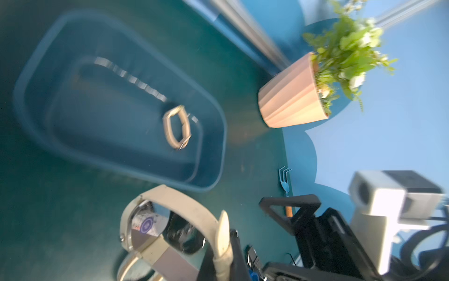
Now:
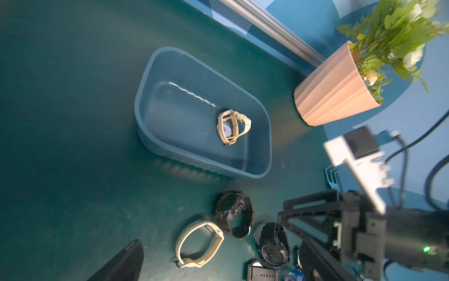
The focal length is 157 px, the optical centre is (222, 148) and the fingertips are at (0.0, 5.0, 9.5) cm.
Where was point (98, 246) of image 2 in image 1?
out of view
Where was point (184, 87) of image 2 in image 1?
[124, 69]
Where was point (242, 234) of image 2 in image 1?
[195, 247]
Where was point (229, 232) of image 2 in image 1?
[182, 251]
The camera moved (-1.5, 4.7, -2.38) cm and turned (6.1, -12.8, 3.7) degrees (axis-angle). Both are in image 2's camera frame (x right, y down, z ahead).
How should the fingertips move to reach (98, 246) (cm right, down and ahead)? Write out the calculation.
Match in image 1: out of view, so can't triangulate
Estimated depth ≈ 18.4 cm
Right of the camera ≈ -14.6 cm
Down from the camera ≈ 10.7 cm
Offset = (right, down, depth) - fingertips = (-14.6, 10.7, 18.4) - (0.0, 5.0, 9.5) = (-14.6, 5.7, 8.9) cm
Between the fingers? no
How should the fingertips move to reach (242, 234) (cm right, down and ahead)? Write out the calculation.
Match in image 1: (195, 247)
Lens distortion: small
With the camera's turn undone = (195, 247) rotated by (-6.1, 12.8, -3.7) degrees = (237, 272)
Disparity in y = 272 - 234 = 38 px
Pixels from centre = 272 - 148 = 124 px
Depth = (focal length * move down - pixels from centre * move ahead) / disparity = (157 * 4.7 - 124 * (-2.38)) / 38 = (737.9 - (-295.12)) / 38 = 1033.02 / 38 = 27.2 cm
Right of the camera ≈ 3.5 cm
Down from the camera ≈ 13.8 cm
Offset = (right, down, depth) - fingertips = (3.5, 13.8, 27.2) - (0.0, 5.0, 9.5) = (3.5, 8.8, 17.7) cm
Between the fingers? no
